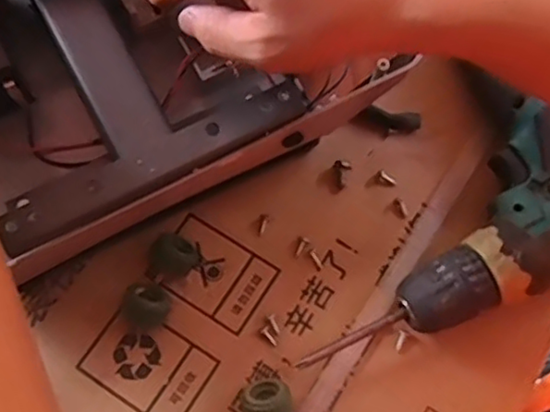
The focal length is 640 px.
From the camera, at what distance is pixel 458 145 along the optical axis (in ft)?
1.393

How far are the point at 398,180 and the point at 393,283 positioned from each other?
0.227 feet

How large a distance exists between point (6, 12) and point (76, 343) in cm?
22.9

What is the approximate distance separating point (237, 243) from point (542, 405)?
0.793 ft

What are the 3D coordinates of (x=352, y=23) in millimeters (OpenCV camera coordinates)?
(34, -80, 282)

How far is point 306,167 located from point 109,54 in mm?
142

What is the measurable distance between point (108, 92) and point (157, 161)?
5.3cm

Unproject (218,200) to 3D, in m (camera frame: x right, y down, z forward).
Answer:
(-0.036, -0.003, 0.409)

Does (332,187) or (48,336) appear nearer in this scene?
(48,336)

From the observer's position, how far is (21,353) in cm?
25.8

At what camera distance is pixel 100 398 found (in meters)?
0.363

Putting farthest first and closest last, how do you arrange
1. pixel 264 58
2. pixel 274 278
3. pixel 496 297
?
pixel 274 278, pixel 496 297, pixel 264 58

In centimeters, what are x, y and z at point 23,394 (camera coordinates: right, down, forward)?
(-9.8, 7.4, 24.5)

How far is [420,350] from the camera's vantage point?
0.382 metres

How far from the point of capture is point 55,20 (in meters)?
0.362

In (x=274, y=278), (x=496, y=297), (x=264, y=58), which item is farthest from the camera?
(x=274, y=278)

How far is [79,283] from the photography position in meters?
0.385

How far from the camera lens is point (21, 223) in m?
0.325

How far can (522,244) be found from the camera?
35.8 cm

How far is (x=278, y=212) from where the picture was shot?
1.333 ft

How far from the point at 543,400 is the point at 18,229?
0.364 metres

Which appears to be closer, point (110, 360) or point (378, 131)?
point (110, 360)
